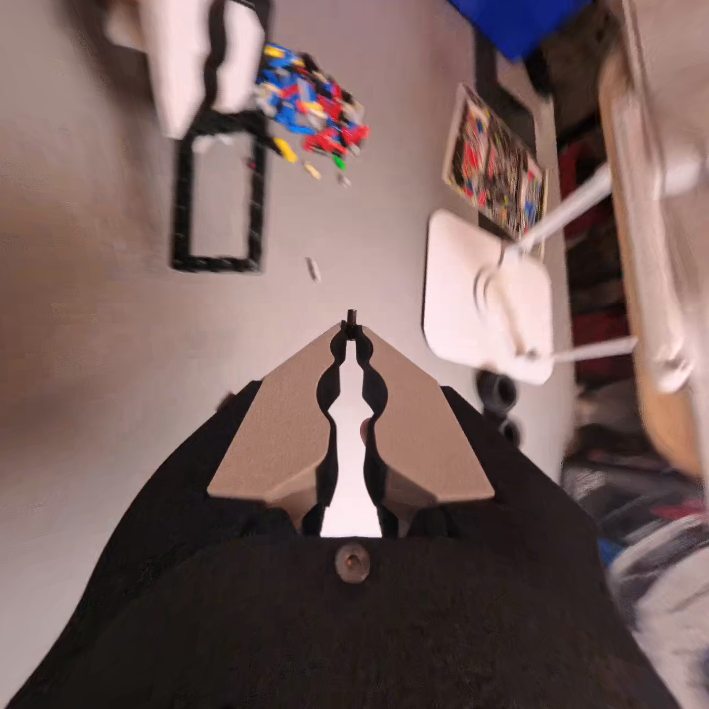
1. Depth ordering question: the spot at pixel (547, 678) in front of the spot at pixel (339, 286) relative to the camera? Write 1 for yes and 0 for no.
1
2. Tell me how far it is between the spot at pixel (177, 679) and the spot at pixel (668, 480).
444 mm
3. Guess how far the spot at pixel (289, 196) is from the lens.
255 mm
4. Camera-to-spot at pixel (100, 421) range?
175 mm
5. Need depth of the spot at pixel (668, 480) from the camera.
304 mm
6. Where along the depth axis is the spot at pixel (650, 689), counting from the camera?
40 mm
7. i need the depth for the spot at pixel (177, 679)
38 mm
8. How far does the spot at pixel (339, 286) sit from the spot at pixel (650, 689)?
255 mm
